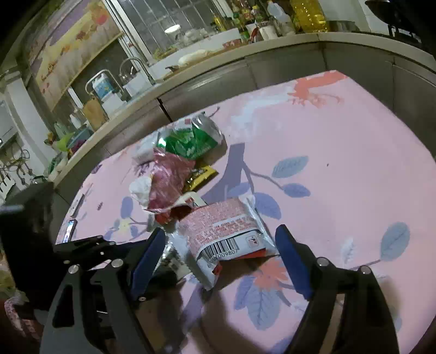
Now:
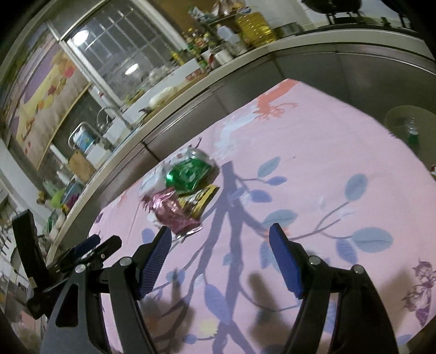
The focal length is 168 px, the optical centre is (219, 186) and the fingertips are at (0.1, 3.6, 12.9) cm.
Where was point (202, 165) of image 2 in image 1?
[206, 139]
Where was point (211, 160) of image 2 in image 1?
[220, 135]
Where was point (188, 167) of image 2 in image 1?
[190, 136]
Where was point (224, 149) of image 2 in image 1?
[241, 126]
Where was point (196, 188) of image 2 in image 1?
[193, 164]
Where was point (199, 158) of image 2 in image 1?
[204, 130]
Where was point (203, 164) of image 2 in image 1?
[207, 138]
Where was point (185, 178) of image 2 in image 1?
[181, 149]
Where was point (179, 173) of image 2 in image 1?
[176, 142]
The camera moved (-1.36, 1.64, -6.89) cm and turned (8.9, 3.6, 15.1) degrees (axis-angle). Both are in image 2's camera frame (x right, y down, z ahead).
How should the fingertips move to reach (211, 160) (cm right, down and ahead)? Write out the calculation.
In image 1: (220, 135)
Lens distortion: small
With the camera's turn undone = (220, 135) rotated by (-8.9, -3.6, -15.1) degrees = (200, 165)
Shift in x = 200 - 211 = -11 px
Pixels from centre = 200 - 219 = -19 px
Depth = (focal length * move right - pixels from centre * move ahead) / shift = (168 * (-1.36) - (-19) * (-6.89)) / (-11) = (-228.48 - 130.91) / (-11) = -359.39 / (-11) = 32.7 cm
Right of the camera = (x - centre x) * depth / focal length = (211 - 219) * 32.7 / 168 = -1.6 cm
Down from the camera = (y - centre y) * depth / focal length = (160 - 186) * 32.7 / 168 = -5.1 cm
Offset = (right, down, depth) - fingertips = (-1.6, -5.1, 32.7) - (0.1, 3.6, 12.9) = (-1.7, -8.7, 19.8) cm
Between the fingers? no
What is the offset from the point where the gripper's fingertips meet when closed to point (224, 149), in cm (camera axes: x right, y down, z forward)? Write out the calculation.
In image 1: (241, 126)
Lens distortion: small
With the camera's turn undone = (241, 126) rotated by (-8.9, -3.6, -15.1) degrees = (217, 152)
Shift in x = 217 - 224 = -7 px, too small to triangulate
Depth by eye: about 35.2 cm
Right of the camera: about 1.1 cm
Down from the camera: about -7.9 cm
Offset = (right, down, depth) - fingertips = (1.1, -7.9, 35.2) - (0.1, 3.6, 12.9) = (1.0, -11.5, 22.3) cm
Between the fingers? no
